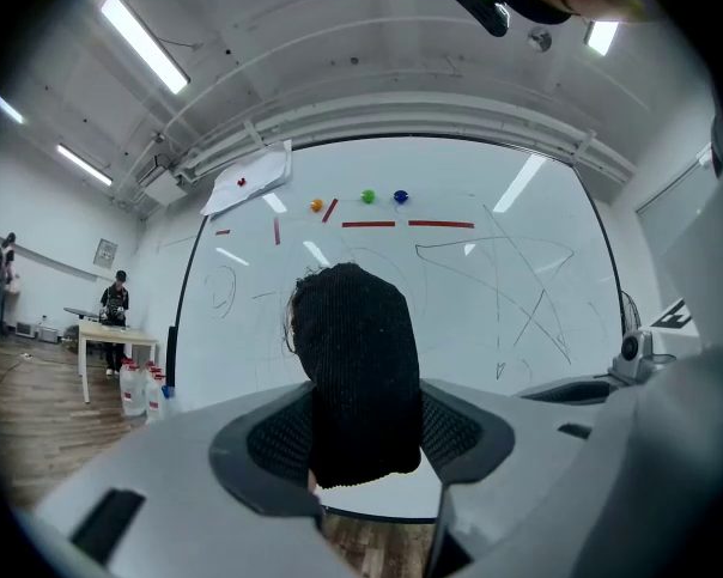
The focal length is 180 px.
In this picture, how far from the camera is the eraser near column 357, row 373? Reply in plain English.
About 80 millimeters.
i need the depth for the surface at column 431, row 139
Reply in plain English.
That's 393 millimeters.
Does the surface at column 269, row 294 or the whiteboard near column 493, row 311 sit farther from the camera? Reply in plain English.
The more distant is the surface at column 269, row 294.
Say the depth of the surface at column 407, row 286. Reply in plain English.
305 millimeters, roughly.
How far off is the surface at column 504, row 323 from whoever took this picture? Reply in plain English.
Depth: 260 millimeters.
